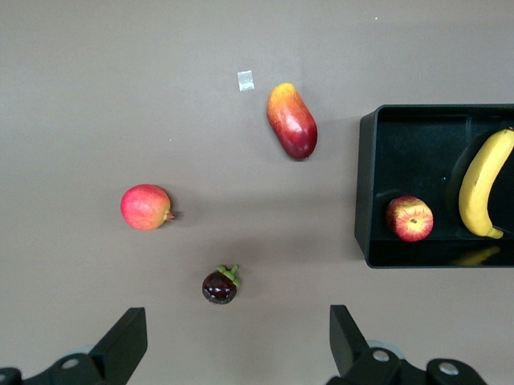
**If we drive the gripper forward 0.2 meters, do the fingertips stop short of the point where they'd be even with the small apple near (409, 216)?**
Yes.

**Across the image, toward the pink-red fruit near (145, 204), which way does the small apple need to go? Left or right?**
Left.

